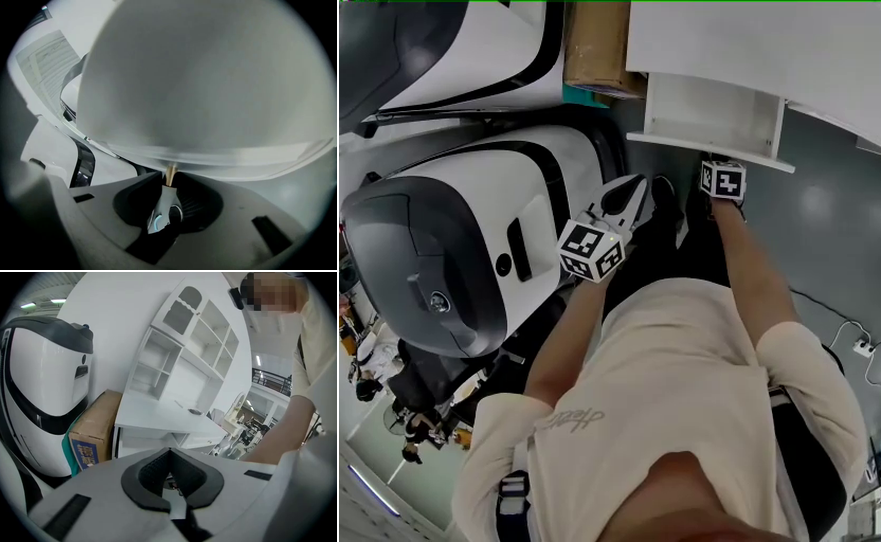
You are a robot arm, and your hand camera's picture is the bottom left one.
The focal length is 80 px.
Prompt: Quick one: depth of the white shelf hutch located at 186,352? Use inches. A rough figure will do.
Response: 26 inches.

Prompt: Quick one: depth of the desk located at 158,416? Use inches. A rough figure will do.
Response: 19 inches.

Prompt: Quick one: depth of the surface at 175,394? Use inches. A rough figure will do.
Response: 41 inches.

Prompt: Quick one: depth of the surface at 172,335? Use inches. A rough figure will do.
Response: 19 inches.

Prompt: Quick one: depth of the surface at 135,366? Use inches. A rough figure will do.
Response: 21 inches.

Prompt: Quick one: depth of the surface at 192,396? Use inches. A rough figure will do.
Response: 46 inches.

